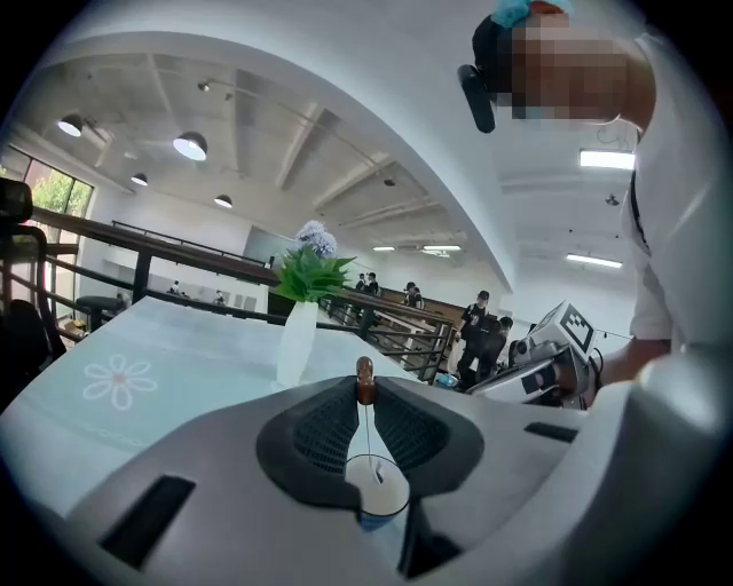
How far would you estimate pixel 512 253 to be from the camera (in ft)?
10.573

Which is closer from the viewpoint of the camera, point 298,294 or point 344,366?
point 298,294

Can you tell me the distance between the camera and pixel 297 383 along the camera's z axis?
38.6 centimetres

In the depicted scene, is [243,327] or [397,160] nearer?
[243,327]

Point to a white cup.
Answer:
[379,490]

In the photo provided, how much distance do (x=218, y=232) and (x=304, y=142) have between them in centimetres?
385.4

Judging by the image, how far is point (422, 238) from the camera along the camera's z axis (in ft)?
16.248

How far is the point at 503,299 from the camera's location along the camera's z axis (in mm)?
3894

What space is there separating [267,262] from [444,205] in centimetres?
561.4

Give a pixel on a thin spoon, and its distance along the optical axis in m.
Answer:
[364,381], 0.103 m

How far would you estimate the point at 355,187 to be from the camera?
3.925 metres

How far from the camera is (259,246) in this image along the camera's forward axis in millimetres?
5206

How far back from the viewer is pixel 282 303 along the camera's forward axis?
356.4cm

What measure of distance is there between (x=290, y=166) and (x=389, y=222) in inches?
126.54

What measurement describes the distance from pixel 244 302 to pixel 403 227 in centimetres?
546.2

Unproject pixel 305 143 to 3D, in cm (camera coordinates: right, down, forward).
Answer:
(-125.6, -310.3, 283.3)

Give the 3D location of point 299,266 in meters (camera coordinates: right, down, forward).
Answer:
(-0.132, -0.053, 0.331)

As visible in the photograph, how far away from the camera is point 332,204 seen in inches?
197.31

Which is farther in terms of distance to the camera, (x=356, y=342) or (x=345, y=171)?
(x=345, y=171)
